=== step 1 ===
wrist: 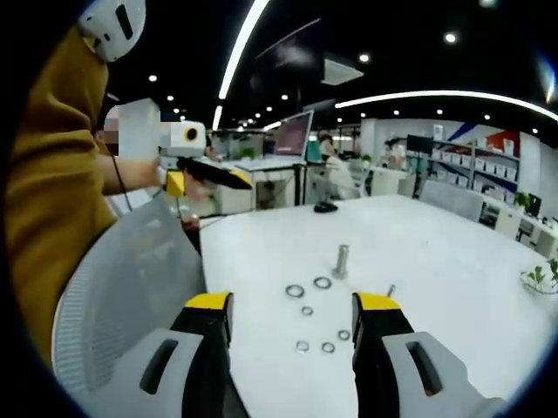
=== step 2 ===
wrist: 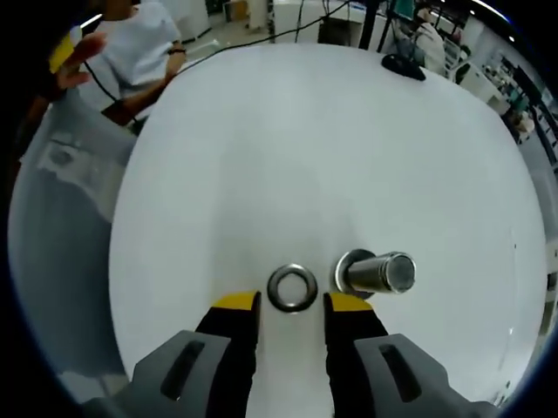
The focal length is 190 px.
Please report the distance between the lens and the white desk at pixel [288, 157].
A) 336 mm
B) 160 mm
B
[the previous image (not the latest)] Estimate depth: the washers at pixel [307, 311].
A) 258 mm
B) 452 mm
A
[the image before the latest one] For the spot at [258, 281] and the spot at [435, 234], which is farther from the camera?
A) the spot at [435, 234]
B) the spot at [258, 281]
A
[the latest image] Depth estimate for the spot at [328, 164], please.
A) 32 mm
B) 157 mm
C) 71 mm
B
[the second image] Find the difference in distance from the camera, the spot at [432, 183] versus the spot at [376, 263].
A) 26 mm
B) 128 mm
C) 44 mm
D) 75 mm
D
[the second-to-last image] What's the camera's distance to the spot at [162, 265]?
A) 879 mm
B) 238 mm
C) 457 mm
B
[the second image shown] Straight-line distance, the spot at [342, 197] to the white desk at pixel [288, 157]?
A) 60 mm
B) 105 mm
A
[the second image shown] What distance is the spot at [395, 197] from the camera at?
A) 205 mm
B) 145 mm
B
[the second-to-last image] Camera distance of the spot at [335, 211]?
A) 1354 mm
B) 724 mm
B
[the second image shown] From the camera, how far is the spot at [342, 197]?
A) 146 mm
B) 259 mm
A
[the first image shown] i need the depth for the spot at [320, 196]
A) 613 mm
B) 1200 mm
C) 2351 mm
C
